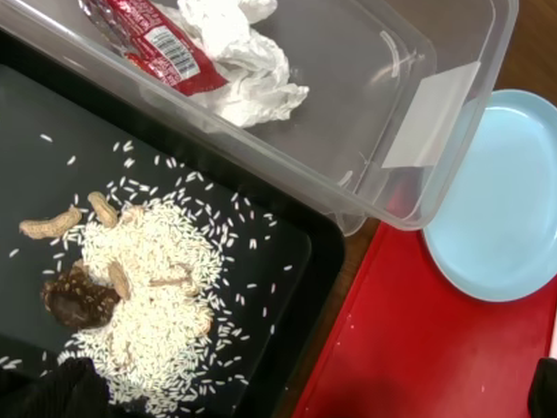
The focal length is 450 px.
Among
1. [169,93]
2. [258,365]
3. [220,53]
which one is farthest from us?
[258,365]

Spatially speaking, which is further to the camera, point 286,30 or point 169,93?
point 286,30

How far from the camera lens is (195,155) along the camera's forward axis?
305 mm

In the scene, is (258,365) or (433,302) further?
(433,302)

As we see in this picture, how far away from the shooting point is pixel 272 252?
33.3 cm

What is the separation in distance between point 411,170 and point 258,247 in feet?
0.40

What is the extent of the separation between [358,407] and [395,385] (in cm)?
3.8

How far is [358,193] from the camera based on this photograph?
34.8 centimetres

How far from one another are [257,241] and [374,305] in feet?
0.37

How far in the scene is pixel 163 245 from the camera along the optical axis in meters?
0.31

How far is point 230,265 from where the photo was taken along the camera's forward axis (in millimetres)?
323

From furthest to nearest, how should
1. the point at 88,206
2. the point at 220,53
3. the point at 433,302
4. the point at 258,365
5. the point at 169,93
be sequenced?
1. the point at 433,302
2. the point at 258,365
3. the point at 88,206
4. the point at 220,53
5. the point at 169,93

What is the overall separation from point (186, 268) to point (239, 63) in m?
0.14

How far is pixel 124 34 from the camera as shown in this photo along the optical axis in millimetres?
258

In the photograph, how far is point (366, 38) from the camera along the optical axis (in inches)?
14.18

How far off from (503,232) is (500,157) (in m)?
0.07

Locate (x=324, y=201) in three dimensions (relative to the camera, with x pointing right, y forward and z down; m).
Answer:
(0.031, 0.295, -0.005)

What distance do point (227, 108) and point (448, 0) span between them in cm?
17.7

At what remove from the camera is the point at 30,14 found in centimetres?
20.5

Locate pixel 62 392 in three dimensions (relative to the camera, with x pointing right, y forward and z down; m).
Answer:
(-0.039, 0.083, 0.034)

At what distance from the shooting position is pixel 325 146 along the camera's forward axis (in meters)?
0.35

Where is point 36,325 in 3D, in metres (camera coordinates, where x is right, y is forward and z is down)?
(-0.150, 0.286, 0.073)

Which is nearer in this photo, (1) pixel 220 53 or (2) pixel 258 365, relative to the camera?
(1) pixel 220 53
